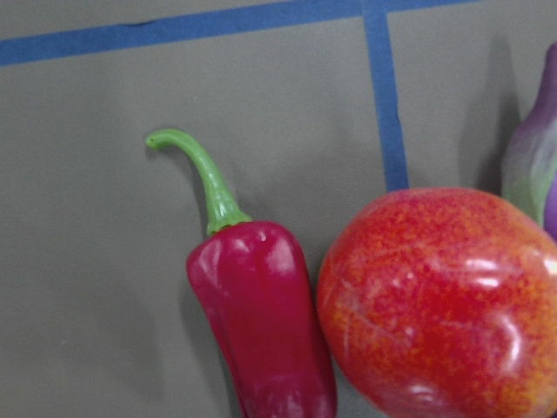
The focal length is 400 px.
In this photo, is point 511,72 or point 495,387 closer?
point 495,387

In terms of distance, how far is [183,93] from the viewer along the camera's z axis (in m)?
0.17

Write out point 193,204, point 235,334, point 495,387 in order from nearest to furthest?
point 495,387
point 235,334
point 193,204

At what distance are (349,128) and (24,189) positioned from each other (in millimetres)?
136

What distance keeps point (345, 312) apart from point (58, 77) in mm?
143

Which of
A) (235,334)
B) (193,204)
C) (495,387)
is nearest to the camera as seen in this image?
(495,387)

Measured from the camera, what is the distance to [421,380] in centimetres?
11.4

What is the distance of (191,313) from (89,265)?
47 mm

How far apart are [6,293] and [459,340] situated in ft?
0.56

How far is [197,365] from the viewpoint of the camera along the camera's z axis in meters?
0.17

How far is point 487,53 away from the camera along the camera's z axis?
170mm

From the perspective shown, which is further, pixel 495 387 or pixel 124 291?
pixel 124 291

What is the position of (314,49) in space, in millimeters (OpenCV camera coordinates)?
(15, -67, 167)

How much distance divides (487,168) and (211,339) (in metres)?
0.14

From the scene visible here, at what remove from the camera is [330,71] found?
16.7 cm

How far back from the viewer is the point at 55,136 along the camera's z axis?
0.16m

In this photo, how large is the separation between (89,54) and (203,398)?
0.15 metres

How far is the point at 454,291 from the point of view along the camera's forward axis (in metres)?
0.11

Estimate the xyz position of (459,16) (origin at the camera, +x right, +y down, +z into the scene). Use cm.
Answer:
(7.6, -8.1, 16.9)

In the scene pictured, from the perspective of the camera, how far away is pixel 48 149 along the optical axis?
6.44 inches

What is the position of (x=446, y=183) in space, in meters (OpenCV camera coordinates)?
(0.072, -0.012, 0.173)

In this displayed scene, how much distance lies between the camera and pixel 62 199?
0.17 meters
